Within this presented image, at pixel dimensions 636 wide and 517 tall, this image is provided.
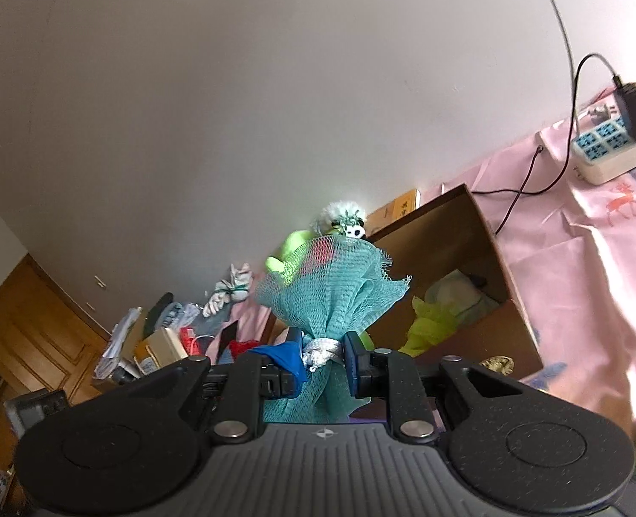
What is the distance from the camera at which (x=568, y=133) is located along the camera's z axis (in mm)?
390

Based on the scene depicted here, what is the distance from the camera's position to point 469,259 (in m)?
0.393

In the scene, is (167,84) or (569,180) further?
(167,84)

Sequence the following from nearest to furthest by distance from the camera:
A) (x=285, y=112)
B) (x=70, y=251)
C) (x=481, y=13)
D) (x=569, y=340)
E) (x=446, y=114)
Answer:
(x=569, y=340) → (x=481, y=13) → (x=446, y=114) → (x=285, y=112) → (x=70, y=251)

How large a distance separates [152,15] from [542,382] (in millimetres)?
944

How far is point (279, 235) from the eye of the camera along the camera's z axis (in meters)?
0.845

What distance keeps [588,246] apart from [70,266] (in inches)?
87.82

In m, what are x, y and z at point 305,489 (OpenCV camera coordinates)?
(-0.002, 0.037, 0.041)

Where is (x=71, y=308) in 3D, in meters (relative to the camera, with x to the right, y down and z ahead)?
(-1.965, 0.398, 1.948)

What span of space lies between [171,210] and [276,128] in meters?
0.472

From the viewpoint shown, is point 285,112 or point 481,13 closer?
point 481,13

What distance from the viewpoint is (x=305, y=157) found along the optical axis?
66.9 cm

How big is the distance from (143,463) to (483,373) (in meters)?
0.083

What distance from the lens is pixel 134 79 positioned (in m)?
0.633

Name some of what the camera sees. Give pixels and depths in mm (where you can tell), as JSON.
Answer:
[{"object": "pink sheet", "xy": [582, 288], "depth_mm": 239}, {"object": "teal mesh puff", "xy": [338, 288]}, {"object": "power strip", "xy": [615, 152]}]

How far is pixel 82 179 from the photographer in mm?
955

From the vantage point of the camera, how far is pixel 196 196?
839 millimetres

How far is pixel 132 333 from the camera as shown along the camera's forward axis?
1101 millimetres
